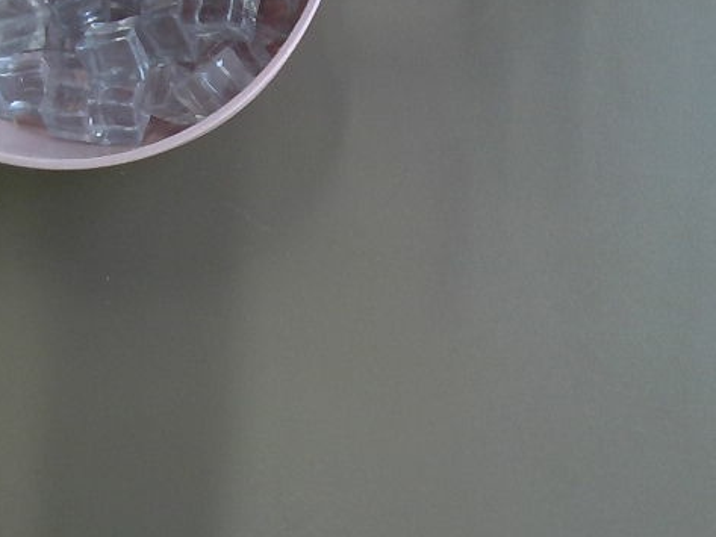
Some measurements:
i need the depth for the surface at (592, 77)
34.4 cm.
Work out how far the surface at (330, 133) is from the camera's viewpoint.
34.2 cm.
How much distance separates the camera from the surface at (189, 531)?
34.8 cm.
Need depth of the surface at (379, 97) from the camera.
34.2 cm.
How much distance lies between the surface at (379, 97) and the surface at (8, 433), point to point?
24.7 cm.
How far into the scene is the surface at (8, 433), counting from the camera?
34.4 cm.
How far off is the surface at (607, 189) from whoever took this picture?
34.6 cm.
Please compute the straight-line distance between the surface at (189, 531) and the surface at (330, 133).
20.8 cm.
